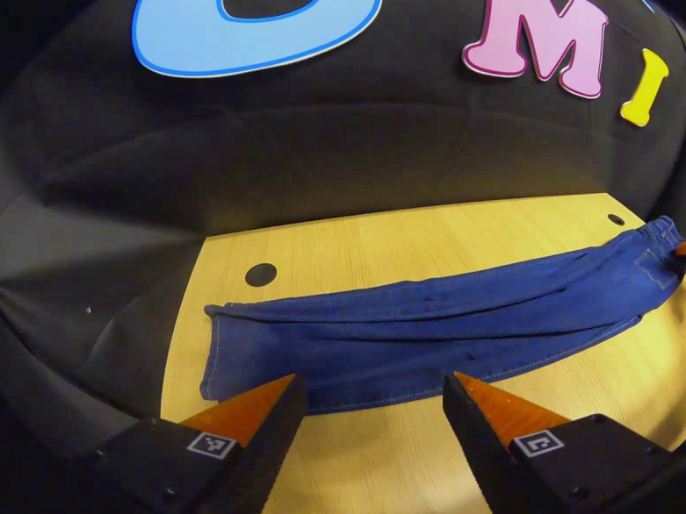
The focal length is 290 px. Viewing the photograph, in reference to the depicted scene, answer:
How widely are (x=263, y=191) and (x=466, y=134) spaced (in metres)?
0.34

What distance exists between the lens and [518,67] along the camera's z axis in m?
0.25

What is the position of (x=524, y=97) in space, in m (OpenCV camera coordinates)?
(0.270, -0.281, 0.297)

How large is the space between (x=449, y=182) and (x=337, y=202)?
204mm

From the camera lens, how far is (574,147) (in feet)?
1.26

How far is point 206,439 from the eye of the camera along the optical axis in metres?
0.07

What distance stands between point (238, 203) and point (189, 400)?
35.2 cm

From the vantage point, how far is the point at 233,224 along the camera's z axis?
49.6cm

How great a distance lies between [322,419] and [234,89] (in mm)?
438

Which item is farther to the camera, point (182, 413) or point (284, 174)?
point (284, 174)

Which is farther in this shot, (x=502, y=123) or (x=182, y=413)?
(x=502, y=123)

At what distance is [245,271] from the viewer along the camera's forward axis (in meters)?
0.46

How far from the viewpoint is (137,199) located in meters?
0.37

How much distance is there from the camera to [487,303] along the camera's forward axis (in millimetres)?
344

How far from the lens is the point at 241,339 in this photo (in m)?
0.34

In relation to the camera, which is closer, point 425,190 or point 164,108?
point 164,108

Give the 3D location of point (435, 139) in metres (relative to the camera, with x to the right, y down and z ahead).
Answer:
(0.134, -0.201, 0.370)

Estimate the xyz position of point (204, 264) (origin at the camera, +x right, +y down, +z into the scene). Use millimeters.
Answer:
(-259, 16, 479)

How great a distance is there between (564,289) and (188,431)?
1.550ft

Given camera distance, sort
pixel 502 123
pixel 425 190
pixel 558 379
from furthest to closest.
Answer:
1. pixel 425 190
2. pixel 502 123
3. pixel 558 379

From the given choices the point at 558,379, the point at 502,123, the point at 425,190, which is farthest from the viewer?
the point at 425,190

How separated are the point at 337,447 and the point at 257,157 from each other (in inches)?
16.68

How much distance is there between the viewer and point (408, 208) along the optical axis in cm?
51.5
